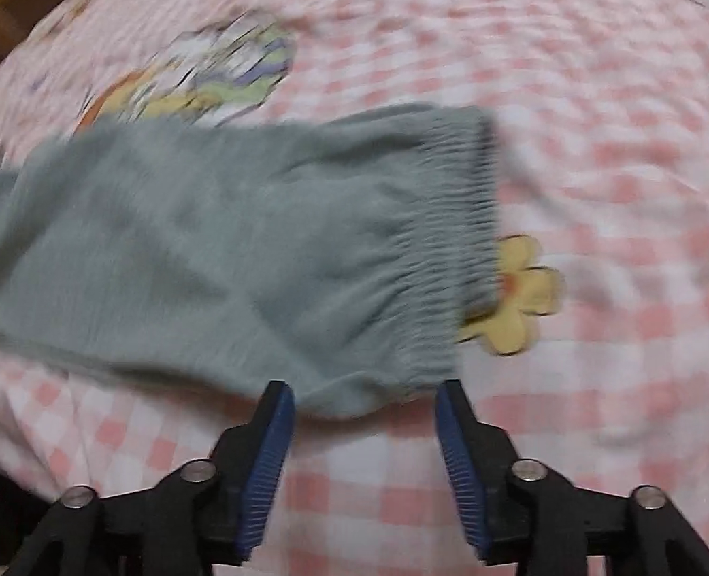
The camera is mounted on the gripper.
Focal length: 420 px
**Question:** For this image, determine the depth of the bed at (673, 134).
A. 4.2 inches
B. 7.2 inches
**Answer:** B.

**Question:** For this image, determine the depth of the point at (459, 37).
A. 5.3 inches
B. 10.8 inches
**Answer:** B.

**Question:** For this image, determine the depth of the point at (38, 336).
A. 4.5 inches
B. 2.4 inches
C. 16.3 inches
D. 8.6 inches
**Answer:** D.

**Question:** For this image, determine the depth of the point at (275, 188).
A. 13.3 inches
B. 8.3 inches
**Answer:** B.

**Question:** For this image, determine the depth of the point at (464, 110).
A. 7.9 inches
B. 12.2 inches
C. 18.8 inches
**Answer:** A.

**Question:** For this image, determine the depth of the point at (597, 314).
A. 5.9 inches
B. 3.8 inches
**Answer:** A.

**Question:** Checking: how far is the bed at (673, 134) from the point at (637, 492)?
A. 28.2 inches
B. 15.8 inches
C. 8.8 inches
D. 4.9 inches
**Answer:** C.

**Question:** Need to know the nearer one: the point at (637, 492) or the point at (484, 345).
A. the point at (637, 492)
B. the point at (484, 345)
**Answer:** A.

